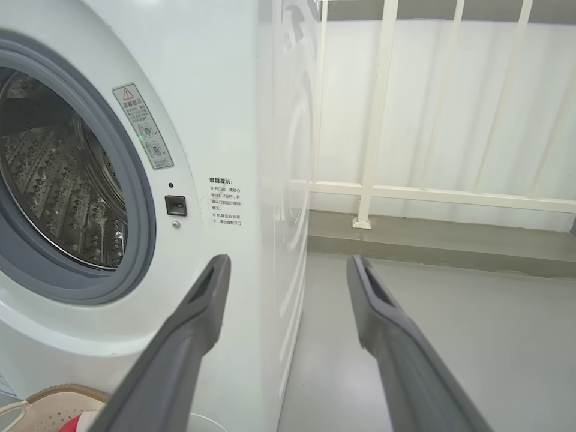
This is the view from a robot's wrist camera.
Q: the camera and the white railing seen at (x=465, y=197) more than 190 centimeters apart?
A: No
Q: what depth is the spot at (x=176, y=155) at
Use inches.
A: 11.0
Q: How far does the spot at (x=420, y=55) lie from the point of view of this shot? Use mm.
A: 955
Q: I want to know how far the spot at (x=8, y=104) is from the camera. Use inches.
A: 15.4
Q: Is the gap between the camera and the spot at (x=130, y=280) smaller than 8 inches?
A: No
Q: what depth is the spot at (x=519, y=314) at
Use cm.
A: 83.3
